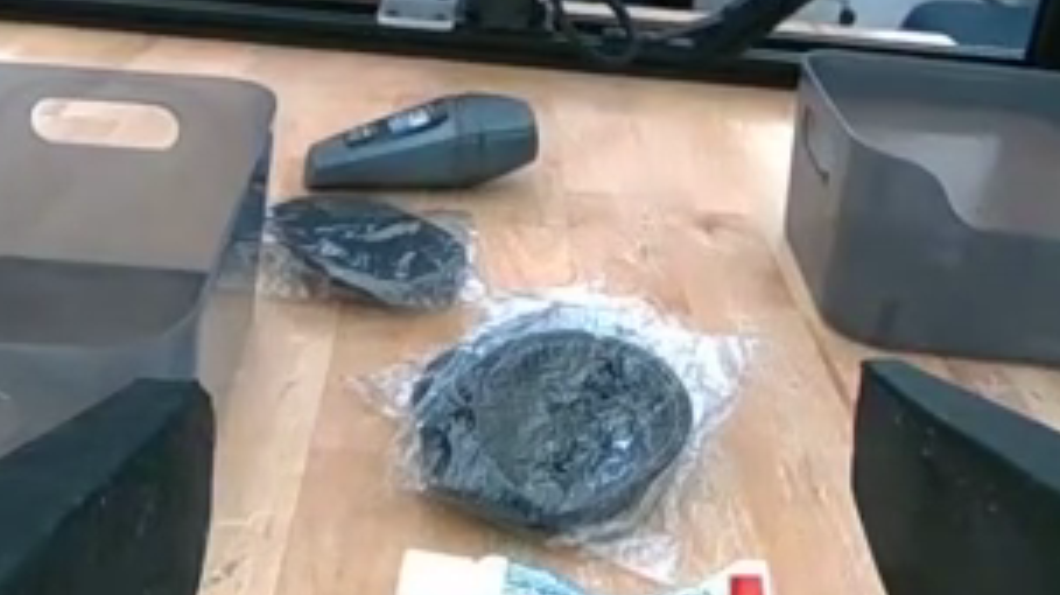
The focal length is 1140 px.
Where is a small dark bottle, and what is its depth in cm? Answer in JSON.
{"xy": [425, 145], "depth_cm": 55.7}
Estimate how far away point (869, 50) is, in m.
0.801
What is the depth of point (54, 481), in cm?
7.8
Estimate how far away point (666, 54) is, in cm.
76.7
